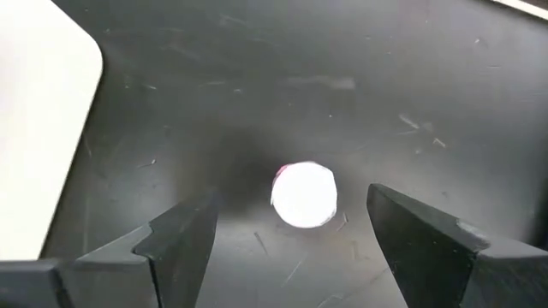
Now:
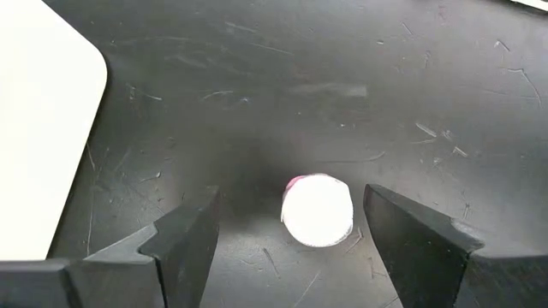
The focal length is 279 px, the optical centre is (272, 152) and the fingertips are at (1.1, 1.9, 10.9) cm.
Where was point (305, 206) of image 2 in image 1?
[293, 190]
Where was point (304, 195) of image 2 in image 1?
[293, 181]
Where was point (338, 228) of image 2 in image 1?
[323, 210]
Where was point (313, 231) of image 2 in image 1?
[301, 213]
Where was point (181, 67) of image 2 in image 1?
[176, 57]
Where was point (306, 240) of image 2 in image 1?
[294, 222]
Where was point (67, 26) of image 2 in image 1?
[65, 18]
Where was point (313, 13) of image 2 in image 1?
[304, 8]
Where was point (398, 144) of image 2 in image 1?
[383, 135]
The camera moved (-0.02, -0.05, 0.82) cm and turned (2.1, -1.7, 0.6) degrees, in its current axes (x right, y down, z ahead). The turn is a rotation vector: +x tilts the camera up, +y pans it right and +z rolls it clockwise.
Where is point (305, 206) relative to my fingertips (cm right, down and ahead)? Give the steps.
In image 1: (293, 190)
Lens distortion: small
Without the rotation = (293, 190) rotated by (-2.1, 1.7, -0.6) degrees = (302, 200)
Parallax in y = 200 − 206 = -6 px, too small to triangulate
Depth ≈ 9.6 cm
Right of the camera = (x − centre x) × depth / focal length = (305 − 272) × 9.6 / 279 = 1.1 cm
Down from the camera = (y − centre y) × depth / focal length = (206 − 152) × 9.6 / 279 = 1.9 cm
Offset = (right, down, depth) − fingertips = (1.1, 1.9, 9.6) − (1.1, 1.9, 10.9) = (0.0, 0.0, -1.3) cm
Between the fingers? yes
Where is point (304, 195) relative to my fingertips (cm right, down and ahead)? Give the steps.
In image 1: (293, 181)
Lens distortion: small
Without the rotation = (293, 181) rotated by (-2.1, 1.7, -0.6) degrees = (302, 191)
Parallax in y = 191 − 195 = -4 px, too small to triangulate
Depth ≈ 9.7 cm
Right of the camera = (x − centre x) × depth / focal length = (304 − 272) × 9.7 / 279 = 1.1 cm
Down from the camera = (y − centre y) × depth / focal length = (195 − 152) × 9.7 / 279 = 1.5 cm
Offset = (right, down, depth) − fingertips = (1.1, 1.5, 9.7) − (1.1, 1.9, 10.9) = (0.0, -0.4, -1.2) cm
Between the fingers? yes
